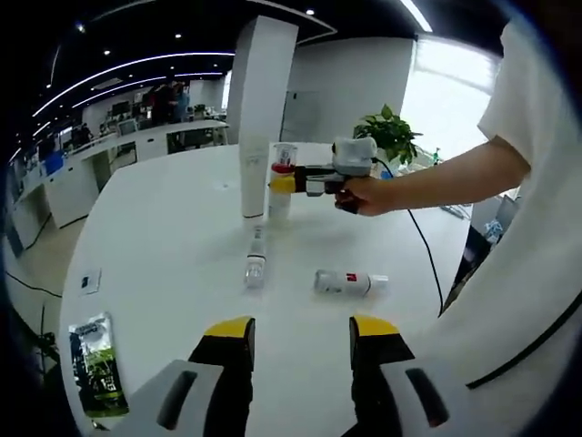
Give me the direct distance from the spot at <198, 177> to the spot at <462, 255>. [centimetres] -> 87.6 centimetres
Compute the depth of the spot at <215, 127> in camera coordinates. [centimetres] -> 195.0 centimetres
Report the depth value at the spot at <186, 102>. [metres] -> 2.744 metres
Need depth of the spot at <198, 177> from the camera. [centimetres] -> 56.3 centimetres
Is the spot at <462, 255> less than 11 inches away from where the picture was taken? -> nope
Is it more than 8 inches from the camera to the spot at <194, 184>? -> yep
